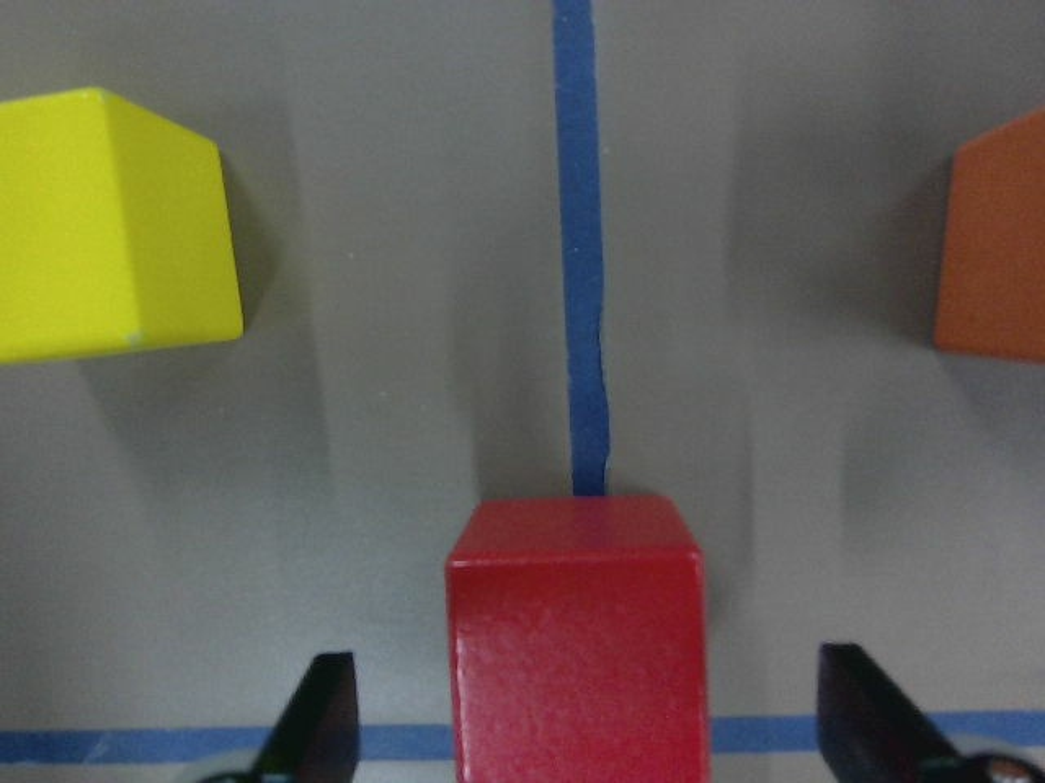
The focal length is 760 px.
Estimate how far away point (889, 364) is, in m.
0.185
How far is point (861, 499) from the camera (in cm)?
18.9
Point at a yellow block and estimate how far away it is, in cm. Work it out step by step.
Position in the image: (118, 265)
Edge pixels: (96, 89), (122, 350)
Apparent size = sqrt((122 - 96)^2 + (350 - 89)^2) = 262 px
Real size: about 5.0 cm
Depth = focal length * real size / apparent size = 760 * 5.0 / 262 = 14.5 cm
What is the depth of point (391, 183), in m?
0.189
